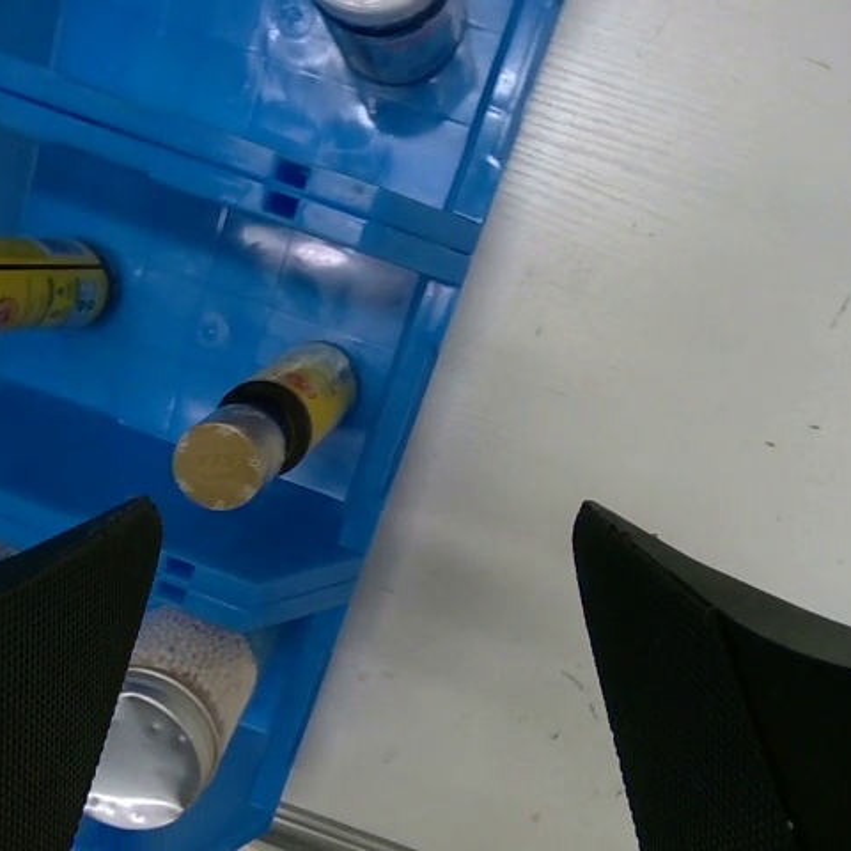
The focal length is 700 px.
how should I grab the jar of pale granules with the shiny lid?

Grip the sides firmly, keep it upright

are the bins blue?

Yes, they're blue

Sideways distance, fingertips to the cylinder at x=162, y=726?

2.8 inches to the left

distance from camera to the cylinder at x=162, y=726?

about 9.2 inches

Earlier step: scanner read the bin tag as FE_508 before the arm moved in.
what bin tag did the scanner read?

The scanner read the bin tag as FE_508.

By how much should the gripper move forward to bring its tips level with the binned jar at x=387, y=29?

about 7.2 inches

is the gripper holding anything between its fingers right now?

No, nothing gripped

